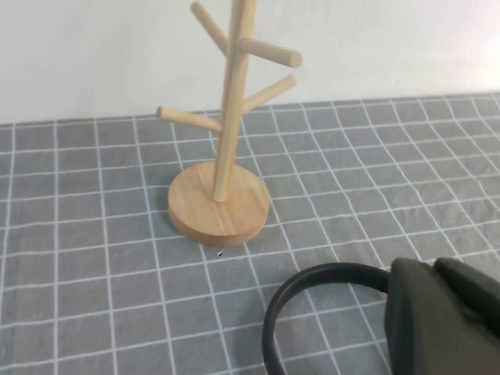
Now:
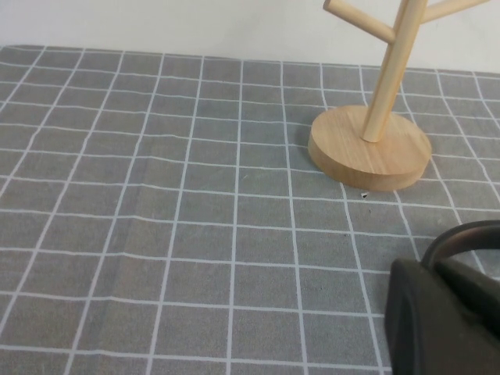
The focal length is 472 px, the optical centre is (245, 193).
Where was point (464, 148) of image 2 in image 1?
[297, 186]
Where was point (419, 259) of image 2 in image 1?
[265, 310]
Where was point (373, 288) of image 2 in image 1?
[232, 345]
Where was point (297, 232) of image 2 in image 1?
[166, 305]
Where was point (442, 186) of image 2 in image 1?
[281, 230]
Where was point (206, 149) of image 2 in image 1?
[74, 232]
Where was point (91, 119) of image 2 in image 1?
out of view
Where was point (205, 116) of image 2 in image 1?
[67, 192]
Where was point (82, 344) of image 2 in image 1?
out of view
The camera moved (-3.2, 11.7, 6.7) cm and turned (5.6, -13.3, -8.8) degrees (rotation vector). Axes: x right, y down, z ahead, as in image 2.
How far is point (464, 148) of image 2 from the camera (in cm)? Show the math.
In image 1: (297, 186)
Lens distortion: small
With the camera's turn undone = (297, 186) rotated by (-5.6, 13.3, 8.8) degrees = (410, 250)
Disparity in y = 250 − 148 = 102 px
Pixels from centre = 250 − 193 = 57 px
Depth = (focal length × move down − pixels from centre × move ahead) ÷ disparity = (472 × 11.7 − 57 × 6.7) ÷ 102 = (5522.4 − 381.9) ÷ 102 = 5140.5 ÷ 102 = 50.4 cm
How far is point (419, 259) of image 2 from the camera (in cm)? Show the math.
In image 1: (265, 310)
Lens distortion: small
With the camera's turn undone = (265, 310) rotated by (-5.6, 13.3, 8.8) degrees = (356, 376)
Disparity in y = 376 − 259 = 117 px
Pixels from centre = 376 − 193 = 183 px
Depth = (focal length × move down − pixels from centre × move ahead) ÷ disparity = (472 × 11.7 − 183 × 6.7) ÷ 117 = (5522.4 − 1226.1) ÷ 117 = 4296.3 ÷ 117 = 36.7 cm
